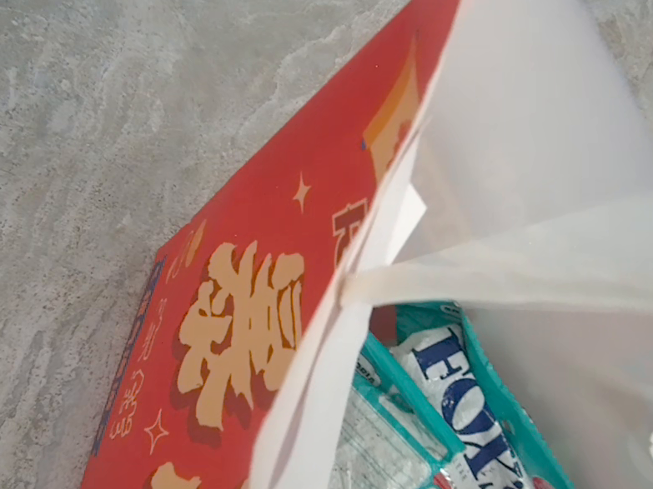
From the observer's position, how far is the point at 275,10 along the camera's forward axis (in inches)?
16.32

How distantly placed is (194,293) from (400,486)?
99 mm

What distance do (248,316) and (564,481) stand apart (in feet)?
0.500

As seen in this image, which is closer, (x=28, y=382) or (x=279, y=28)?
(x=28, y=382)

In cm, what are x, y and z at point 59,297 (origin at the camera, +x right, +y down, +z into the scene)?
(-14.8, 2.8, 29.5)

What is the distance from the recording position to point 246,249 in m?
0.132

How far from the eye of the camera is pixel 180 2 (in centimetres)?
38.1

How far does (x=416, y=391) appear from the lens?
20.5 cm

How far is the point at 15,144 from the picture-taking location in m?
0.307

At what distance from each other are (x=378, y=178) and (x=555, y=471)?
0.528 ft

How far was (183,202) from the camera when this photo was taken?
343 millimetres

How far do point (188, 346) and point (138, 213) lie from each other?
20.1 centimetres

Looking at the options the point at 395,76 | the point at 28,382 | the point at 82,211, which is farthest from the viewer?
the point at 82,211

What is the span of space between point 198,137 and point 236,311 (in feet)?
0.846

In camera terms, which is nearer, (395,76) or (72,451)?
(395,76)

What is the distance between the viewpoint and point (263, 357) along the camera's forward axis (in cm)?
10.3

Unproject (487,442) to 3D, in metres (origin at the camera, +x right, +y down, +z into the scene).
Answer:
(0.059, 0.071, 0.216)

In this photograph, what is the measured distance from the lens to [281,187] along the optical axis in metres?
0.126

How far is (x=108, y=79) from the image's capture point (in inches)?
13.50

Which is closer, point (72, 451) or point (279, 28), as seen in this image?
point (72, 451)

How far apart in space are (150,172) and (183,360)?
21.6cm

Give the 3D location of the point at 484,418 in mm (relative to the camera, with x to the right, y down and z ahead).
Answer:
(58, 62, 216)

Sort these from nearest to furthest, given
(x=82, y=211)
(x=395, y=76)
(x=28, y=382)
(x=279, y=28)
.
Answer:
(x=395, y=76), (x=28, y=382), (x=82, y=211), (x=279, y=28)
